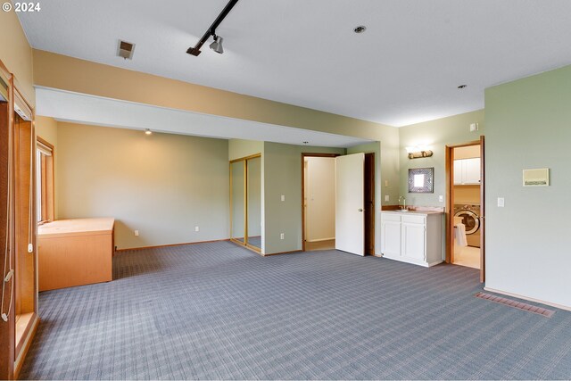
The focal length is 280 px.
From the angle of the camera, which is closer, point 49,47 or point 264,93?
point 49,47

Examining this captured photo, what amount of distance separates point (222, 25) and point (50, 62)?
1809 mm

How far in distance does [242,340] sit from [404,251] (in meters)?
3.62

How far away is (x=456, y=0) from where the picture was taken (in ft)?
6.32

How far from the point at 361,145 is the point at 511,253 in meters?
3.23

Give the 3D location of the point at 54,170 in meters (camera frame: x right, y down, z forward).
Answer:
(-4.22, -0.36, 5.07)

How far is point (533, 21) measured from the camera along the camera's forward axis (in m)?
2.18

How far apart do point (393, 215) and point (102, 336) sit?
15.2ft

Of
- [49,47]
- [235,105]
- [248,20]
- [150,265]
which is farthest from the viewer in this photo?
[150,265]

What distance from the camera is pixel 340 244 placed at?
5.97 m

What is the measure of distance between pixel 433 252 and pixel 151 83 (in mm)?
4982

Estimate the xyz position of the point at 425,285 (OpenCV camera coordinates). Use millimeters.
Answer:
(1883, 1288, 3738)

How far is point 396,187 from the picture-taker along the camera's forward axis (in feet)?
18.6

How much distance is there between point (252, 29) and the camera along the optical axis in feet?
7.50

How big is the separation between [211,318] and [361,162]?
3.93m

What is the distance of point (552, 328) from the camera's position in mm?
2557

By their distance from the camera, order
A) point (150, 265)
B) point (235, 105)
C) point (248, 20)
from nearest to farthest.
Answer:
point (248, 20) → point (235, 105) → point (150, 265)

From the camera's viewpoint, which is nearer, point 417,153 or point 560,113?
point 560,113

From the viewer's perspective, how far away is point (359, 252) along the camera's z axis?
5516 millimetres

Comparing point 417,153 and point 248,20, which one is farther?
point 417,153

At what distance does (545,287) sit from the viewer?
3.10m

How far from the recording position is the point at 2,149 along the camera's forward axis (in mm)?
1815

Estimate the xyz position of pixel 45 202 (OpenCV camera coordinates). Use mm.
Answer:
(-4196, 202, 4836)
